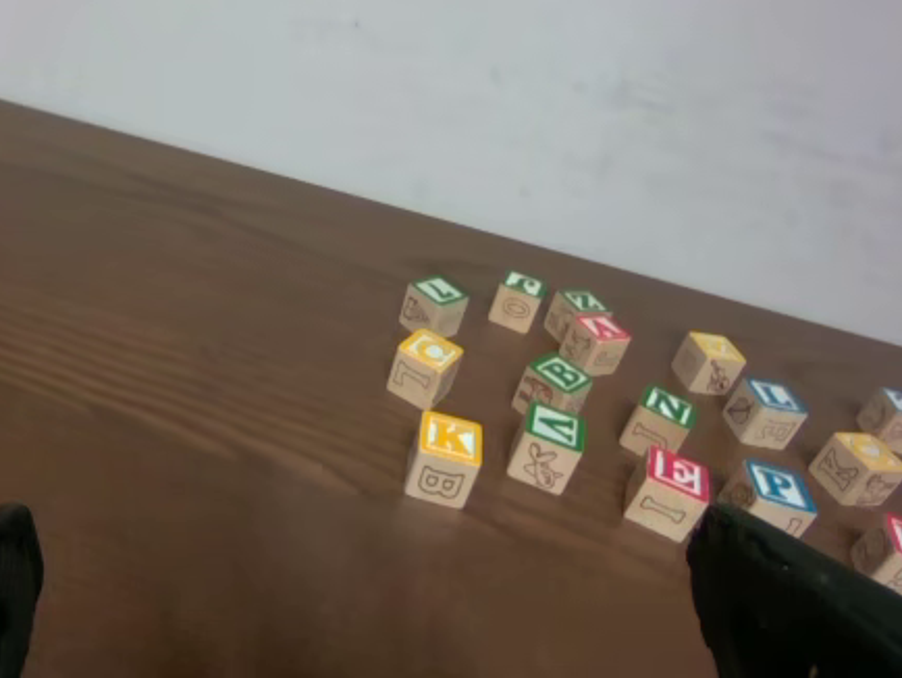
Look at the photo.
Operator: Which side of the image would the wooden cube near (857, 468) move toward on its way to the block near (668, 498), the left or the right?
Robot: left
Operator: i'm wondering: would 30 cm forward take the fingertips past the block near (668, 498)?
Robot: yes
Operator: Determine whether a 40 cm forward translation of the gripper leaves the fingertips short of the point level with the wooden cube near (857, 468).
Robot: no
